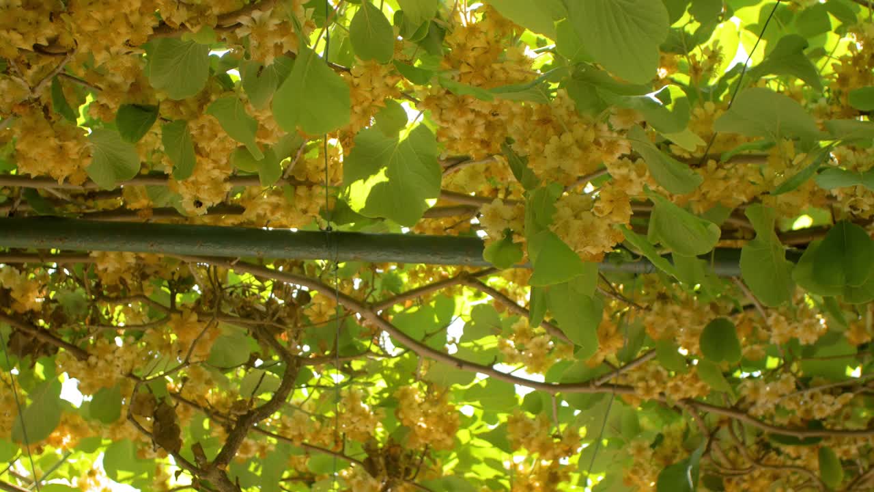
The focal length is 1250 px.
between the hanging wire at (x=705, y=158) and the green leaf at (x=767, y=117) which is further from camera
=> The hanging wire
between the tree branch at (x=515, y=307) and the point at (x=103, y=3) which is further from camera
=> The tree branch at (x=515, y=307)
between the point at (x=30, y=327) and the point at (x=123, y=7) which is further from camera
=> The point at (x=30, y=327)
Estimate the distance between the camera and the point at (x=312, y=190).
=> Around 1.79 m
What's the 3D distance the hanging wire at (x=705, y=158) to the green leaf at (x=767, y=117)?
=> Around 0.28 m
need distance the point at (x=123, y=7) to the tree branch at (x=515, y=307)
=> Around 0.83 m
